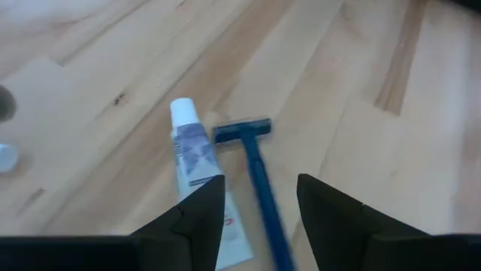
Query: Is the razor near (258, 175) within a radius of 100 millimetres around the gripper fingertips?
Result: yes
Query: Can you confirm the tube near (197, 165) lies to the right of the end effector?
Result: no
Query: How far does the tube near (197, 165) lie from the point of view of this shot (millimetres)? Just the number.
Result: 140
